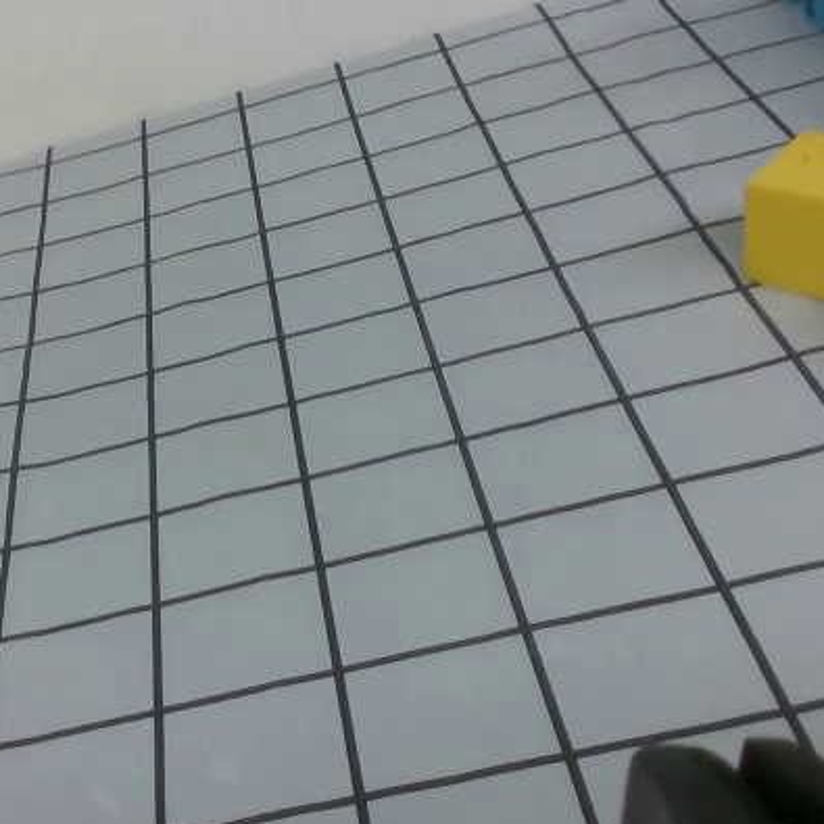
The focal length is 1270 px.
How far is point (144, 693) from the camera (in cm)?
32.9
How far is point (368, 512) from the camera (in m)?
0.360
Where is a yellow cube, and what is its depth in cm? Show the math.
Location: (820, 209)
Endpoints: (821, 132), (821, 299)
Span in the image = 299 - 132 = 167 px
True span ~ 4.9 cm
Depth = focal length * true span / span in the image = 1270 * 4.9 / 167 = 37.3 cm
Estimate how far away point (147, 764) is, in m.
0.311
